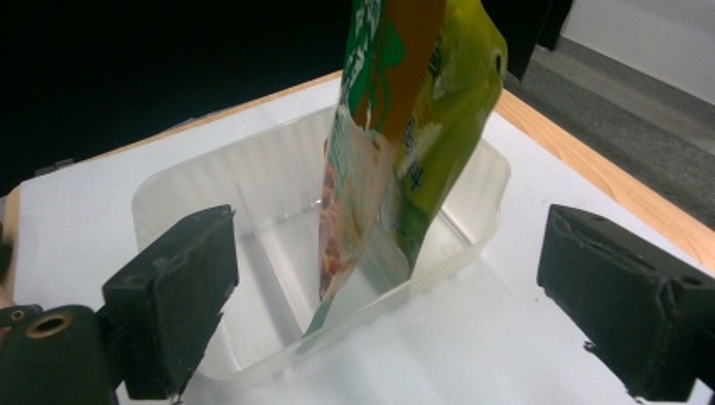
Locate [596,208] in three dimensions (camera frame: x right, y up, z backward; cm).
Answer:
(21.6, -0.6, -32.9)

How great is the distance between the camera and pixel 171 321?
0.064 m

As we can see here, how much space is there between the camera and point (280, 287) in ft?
0.978

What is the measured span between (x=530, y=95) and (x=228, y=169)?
59.91 inches

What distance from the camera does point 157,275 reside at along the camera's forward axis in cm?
6.1

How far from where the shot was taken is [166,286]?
6.2cm

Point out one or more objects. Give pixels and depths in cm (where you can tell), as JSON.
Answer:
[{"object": "pouch", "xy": [405, 127]}, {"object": "container", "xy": [194, 181], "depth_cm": 27.4}]

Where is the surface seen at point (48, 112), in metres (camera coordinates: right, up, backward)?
(-0.756, 0.220, -0.891)

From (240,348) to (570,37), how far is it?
1.869 meters

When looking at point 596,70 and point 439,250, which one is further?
point 596,70

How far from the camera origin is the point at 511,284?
0.287m

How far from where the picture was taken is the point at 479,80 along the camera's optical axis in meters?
0.140

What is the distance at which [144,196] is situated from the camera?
0.250 metres

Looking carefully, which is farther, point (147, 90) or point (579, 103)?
point (579, 103)

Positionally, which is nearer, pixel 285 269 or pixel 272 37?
pixel 285 269

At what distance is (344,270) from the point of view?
19.3 cm

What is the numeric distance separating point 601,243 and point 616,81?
6.001ft

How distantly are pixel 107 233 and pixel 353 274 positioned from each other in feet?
0.790
